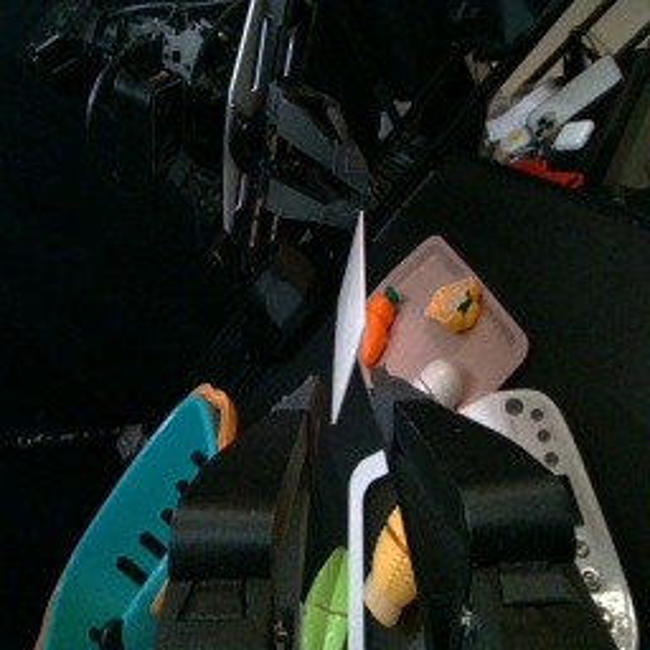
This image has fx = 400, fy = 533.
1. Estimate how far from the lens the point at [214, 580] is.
roughly 0.070 m
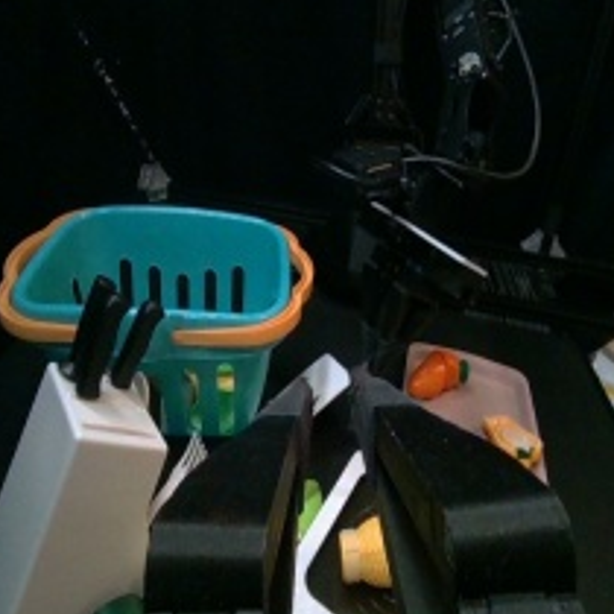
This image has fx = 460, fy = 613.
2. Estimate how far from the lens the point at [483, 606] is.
roughly 0.069 m
